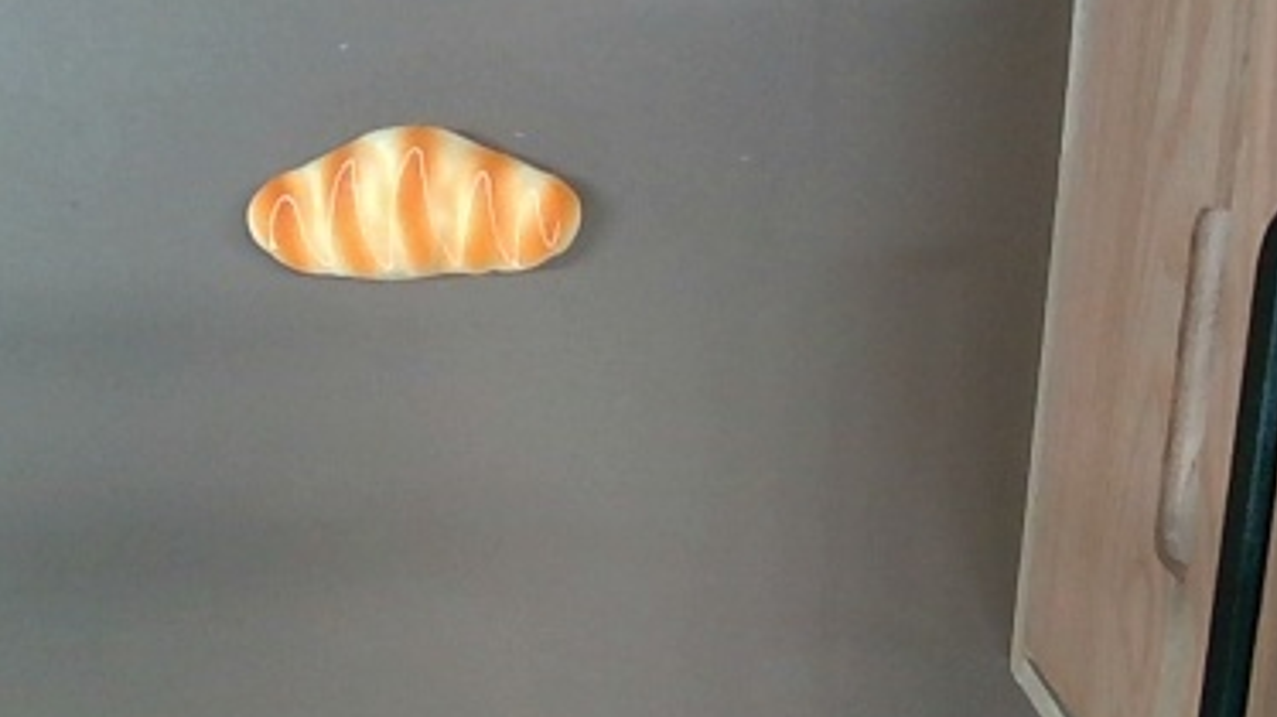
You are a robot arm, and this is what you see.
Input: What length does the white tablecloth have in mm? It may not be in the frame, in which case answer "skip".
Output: skip
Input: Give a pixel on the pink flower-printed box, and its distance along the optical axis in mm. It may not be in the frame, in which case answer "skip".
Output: skip
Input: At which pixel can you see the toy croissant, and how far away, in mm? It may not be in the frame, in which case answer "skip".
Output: <411, 206>, 537 millimeters
